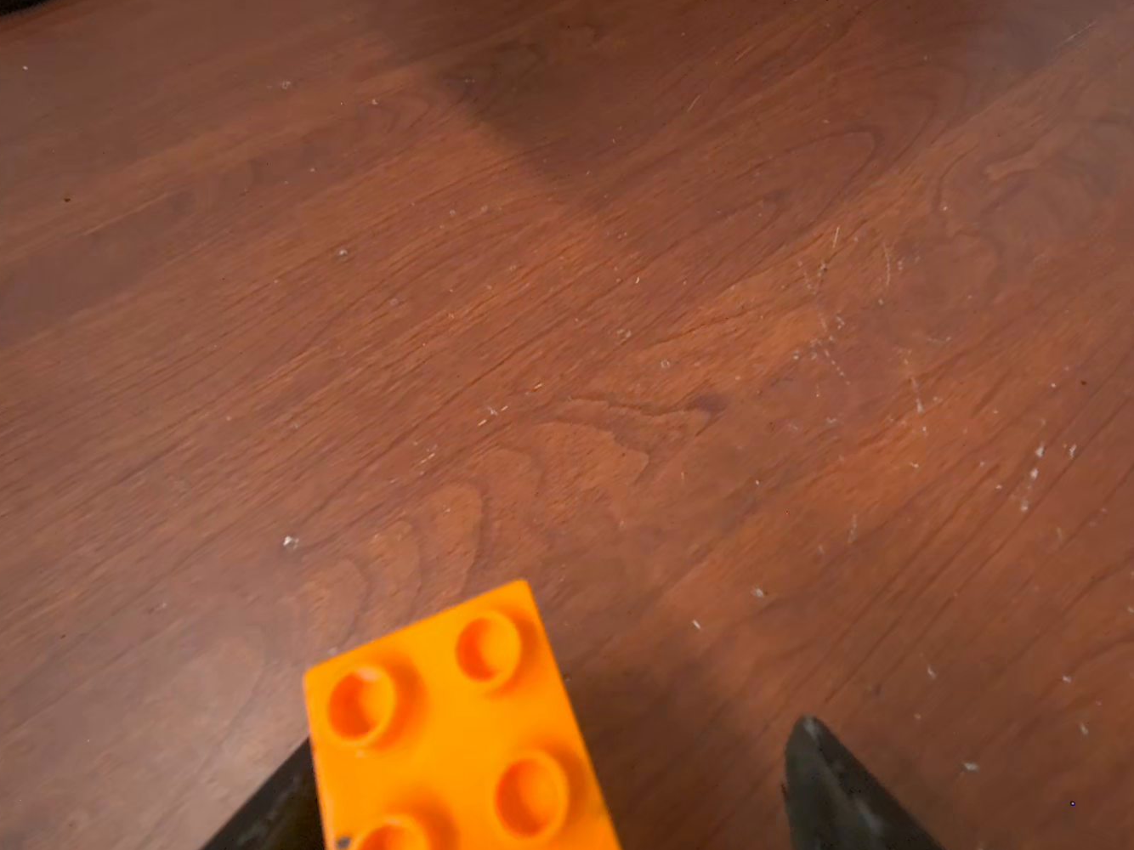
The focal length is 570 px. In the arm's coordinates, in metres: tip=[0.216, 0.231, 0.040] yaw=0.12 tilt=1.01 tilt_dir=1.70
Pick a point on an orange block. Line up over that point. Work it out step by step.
Orange block: at (466, 819)
Where the gripper would land: (575, 755)
Error right in the image ≈ -0.011 m
Error up in the image ≈ -0.008 m
Image right, in the arm's axes = (cos(yaw), sin(yaw)) = (cos(0.12), sin(0.12)) = (0.993, 0.120)
Image up, in the arm's axes = (-sin(yaw), cos(yaw)) = (-0.120, 0.993)
Move = error right · image right + error up · image up = -0.011 · (0.993, 0.120) + (-0.008) · (-0.120, 0.993) = (-0.010, -0.009) m
Goal = tip + move = (0.216, 0.231) + (-0.010, -0.009) = (0.206, 0.222) m
Length of the move = √((-0.010)² + (-0.009)²) = 0.013 m
Lined up already (within 0.02 m)? 0.013 < 0.02, so yes
